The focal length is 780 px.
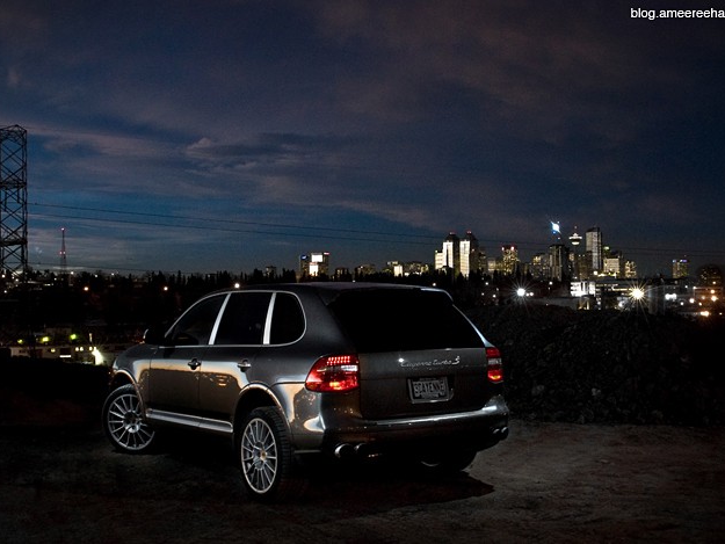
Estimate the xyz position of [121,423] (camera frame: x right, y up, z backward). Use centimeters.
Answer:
(-272, -171, -877)

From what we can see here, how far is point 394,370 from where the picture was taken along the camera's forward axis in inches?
245

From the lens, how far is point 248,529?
5647 millimetres

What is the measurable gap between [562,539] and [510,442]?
4.13 metres

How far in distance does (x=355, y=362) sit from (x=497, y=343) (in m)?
11.0

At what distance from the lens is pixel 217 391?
23.4 feet

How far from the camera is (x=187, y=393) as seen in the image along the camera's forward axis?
7.59 m

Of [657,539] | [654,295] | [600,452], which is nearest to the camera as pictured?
[657,539]

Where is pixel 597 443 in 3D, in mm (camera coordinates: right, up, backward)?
(2808, -2050, -9331)

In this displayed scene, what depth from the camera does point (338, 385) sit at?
19.9 ft

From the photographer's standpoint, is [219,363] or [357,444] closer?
[357,444]

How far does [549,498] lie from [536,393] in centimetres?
634

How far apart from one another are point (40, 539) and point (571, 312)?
17993mm

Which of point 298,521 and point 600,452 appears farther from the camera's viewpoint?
point 600,452

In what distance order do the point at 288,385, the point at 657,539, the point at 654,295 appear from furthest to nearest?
the point at 654,295
the point at 288,385
the point at 657,539

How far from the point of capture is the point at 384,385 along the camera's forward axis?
617cm

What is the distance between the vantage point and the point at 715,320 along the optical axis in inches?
591

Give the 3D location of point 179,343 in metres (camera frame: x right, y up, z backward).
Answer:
(-1.85, -0.73, -7.88)

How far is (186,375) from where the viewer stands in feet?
25.0

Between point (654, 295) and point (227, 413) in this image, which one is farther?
point (654, 295)

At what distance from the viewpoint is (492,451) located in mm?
8697

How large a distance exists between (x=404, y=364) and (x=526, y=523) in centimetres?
150

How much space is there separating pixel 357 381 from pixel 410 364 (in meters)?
0.48
